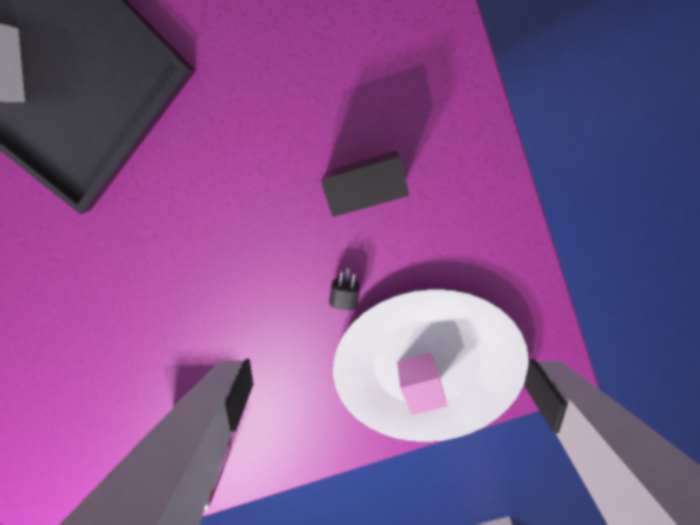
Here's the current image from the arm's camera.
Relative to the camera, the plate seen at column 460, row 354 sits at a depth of 40.9cm.
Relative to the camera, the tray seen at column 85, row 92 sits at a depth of 30.8cm.
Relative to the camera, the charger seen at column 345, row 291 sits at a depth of 35.2cm.
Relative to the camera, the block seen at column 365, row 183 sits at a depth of 28.8cm.
